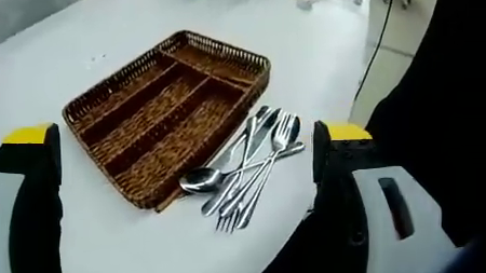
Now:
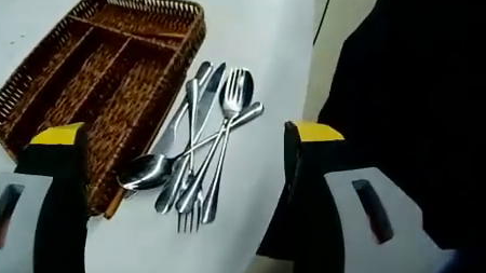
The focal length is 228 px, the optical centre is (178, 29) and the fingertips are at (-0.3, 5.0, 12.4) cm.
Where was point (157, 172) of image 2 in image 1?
[211, 181]
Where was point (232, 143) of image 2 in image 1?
[274, 170]
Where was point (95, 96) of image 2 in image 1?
[171, 117]
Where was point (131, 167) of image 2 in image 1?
[191, 175]
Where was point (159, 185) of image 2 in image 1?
[211, 191]
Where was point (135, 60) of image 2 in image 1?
[209, 95]
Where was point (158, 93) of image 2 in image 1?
[224, 123]
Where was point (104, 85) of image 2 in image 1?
[180, 110]
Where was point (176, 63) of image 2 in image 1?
[243, 102]
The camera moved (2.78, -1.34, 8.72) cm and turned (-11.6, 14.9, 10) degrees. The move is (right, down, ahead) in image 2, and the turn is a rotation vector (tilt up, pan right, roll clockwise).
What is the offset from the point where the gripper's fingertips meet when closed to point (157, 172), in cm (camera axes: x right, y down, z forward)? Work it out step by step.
Match in image 1: (211, 181)
Lens distortion: too large to triangulate
Depth: about 22.2 cm
Right of the camera: about -2.4 cm
Down from the camera: about 16.2 cm
From the fingertips = (right, down, depth) - fingertips = (-2.4, 16.2, 22.2) - (-0.3, 5.0, 12.4) = (-2.1, 11.2, 9.8) cm
Would closing now pinch that exact spot? no
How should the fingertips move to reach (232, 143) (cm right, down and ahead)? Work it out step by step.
Match in image 1: (274, 170)
Lens distortion: too large to triangulate
Depth: about 24.9 cm
Right of the camera: about 6.6 cm
Down from the camera: about 14.0 cm
From the fingertips = (right, down, depth) - fingertips = (6.6, 14.0, 24.9) - (-0.3, 5.0, 12.4) = (6.9, 9.0, 12.5) cm
Would closing now pinch that exact spot? no
